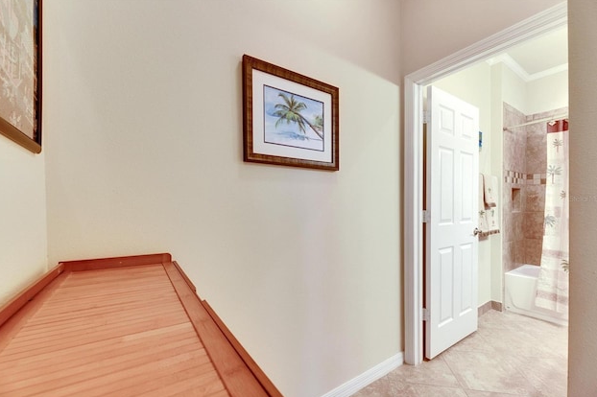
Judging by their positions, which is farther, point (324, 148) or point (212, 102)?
point (324, 148)

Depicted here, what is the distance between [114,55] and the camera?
0.95 m

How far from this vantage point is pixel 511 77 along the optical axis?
3043 mm

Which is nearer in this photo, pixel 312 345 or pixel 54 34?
pixel 54 34

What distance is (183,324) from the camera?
1.59ft

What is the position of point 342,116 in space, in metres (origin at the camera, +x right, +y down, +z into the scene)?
(0.28, -0.52, 1.61)

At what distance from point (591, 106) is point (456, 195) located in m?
1.65

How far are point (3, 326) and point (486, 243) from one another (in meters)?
3.49

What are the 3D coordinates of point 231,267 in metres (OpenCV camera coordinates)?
(-0.32, 0.33, 1.20)

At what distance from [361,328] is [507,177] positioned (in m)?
2.70

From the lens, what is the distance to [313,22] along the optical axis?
1.48m

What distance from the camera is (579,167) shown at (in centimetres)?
64

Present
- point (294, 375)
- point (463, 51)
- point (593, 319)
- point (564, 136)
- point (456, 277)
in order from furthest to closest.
point (564, 136) > point (456, 277) > point (463, 51) > point (294, 375) > point (593, 319)

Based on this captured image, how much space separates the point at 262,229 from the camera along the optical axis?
1.29 meters

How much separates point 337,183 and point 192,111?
90cm

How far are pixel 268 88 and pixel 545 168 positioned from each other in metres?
3.74

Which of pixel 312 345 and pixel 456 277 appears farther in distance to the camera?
pixel 456 277

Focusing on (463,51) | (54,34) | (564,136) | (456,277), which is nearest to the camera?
(54,34)

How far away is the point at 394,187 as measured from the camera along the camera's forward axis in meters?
1.90

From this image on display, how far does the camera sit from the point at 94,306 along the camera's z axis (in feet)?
1.87

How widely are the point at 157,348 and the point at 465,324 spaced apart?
2.65m

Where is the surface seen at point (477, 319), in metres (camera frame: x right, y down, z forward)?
(1.78, 1.21, 2.53)

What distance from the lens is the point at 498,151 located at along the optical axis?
9.46ft
